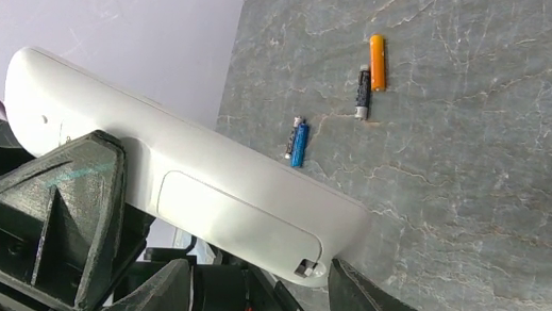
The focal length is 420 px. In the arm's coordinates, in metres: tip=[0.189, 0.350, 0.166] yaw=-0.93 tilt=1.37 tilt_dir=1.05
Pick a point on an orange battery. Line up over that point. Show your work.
Orange battery: at (377, 47)
Spot straight below the gripper: (290, 270)
Gap right in the picture ≈ -0.070 m (measured in the arm's xy plane; from this camera angle, the point appears right of the landing spot)
Gap up in the picture ≈ 0.182 m
Picture right, in the arm's axes = (cos(yaw), sin(yaw)) = (cos(-0.93), sin(-0.93)) = (0.598, -0.802)
Picture up, in the arm's axes = (-sin(yaw), cos(yaw)) = (0.802, 0.598)
Move = gap right × picture right + gap up × picture up = -0.070 × (0.598, -0.802) + 0.182 × (0.802, 0.598) = (0.104, 0.165) m
New position = tip + move = (0.189, 0.350) + (0.104, 0.165) = (0.293, 0.515) m
Length of the move = √(0.104² + 0.165²) = 0.195 m
Lined up already (within 0.02 m)? 0.195 ≥ 0.02, so no
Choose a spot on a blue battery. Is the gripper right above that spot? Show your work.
Blue battery: at (303, 129)
Spot straight below the gripper: (290, 270)
Gap right in the picture ≈ -0.178 m (measured in the arm's xy plane; from this camera angle, the point appears right of the landing spot)
Gap up in the picture ≈ 0.160 m
Picture right, in the arm's axes = (cos(yaw), sin(yaw)) = (cos(-0.93), sin(-0.93)) = (0.598, -0.802)
Picture up, in the arm's axes = (-sin(yaw), cos(yaw)) = (0.802, 0.598)
Move = gap right × picture right + gap up × picture up = -0.178 × (0.598, -0.802) + 0.160 × (0.802, 0.598) = (0.022, 0.238) m
New position = tip + move = (0.189, 0.350) + (0.022, 0.238) = (0.211, 0.588) m
Length of the move = √(0.022² + 0.238²) = 0.239 m
Lined up (within 0.02 m)? 0.239 ≥ 0.02, so no
